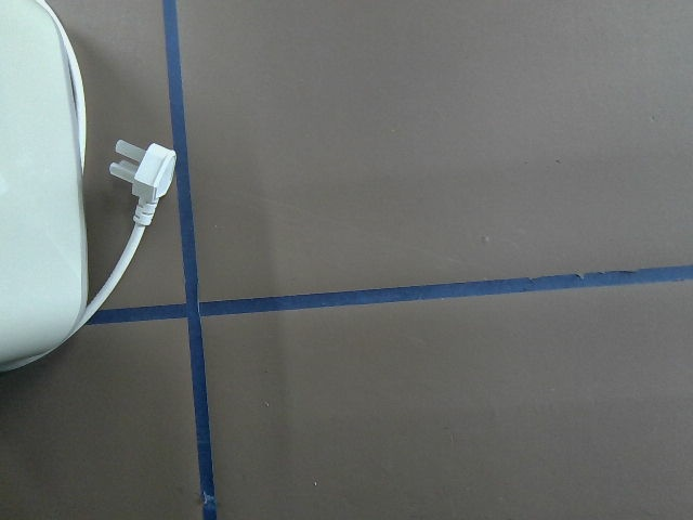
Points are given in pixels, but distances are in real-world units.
The Euclidean distance from pixel (441,114) to pixel (284,64) measures 11.6 cm.
The distance from the camera to pixel (282,154) is 35.4 cm.
The range from the camera to pixel (388,152) is 34.9 cm.
In this image, the depth of pixel (284,64) is roughly 35.5 cm.
